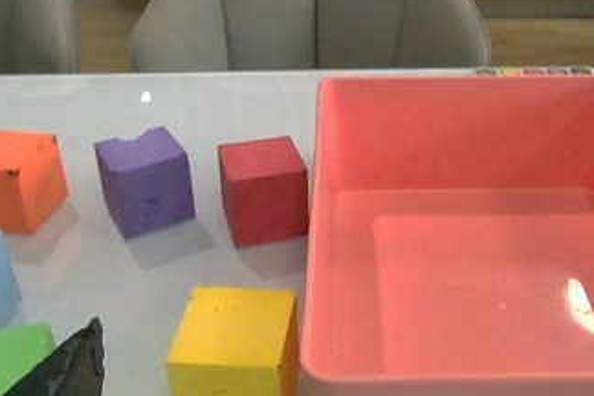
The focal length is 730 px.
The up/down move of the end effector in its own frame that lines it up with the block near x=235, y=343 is 7.9 in down.
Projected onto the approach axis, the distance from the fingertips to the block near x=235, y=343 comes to 8.4 in.
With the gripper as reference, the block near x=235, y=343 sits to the left.
